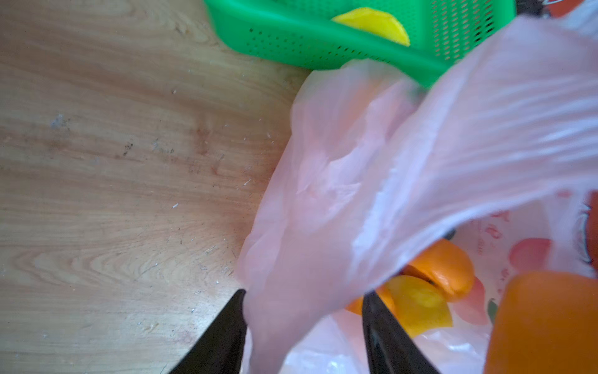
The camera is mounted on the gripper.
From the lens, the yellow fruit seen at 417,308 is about 20.7 cm away.
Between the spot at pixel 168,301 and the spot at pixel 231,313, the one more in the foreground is the spot at pixel 231,313.
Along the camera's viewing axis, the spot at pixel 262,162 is 22.4 cm out.
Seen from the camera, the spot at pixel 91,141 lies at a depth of 17.3 cm.
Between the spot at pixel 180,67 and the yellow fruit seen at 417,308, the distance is 32.0 cm.
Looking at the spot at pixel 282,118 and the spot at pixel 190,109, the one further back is the spot at pixel 282,118.
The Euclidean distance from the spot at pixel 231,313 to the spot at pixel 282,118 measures 19.4 cm.
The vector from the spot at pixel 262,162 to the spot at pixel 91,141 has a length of 14.1 cm.
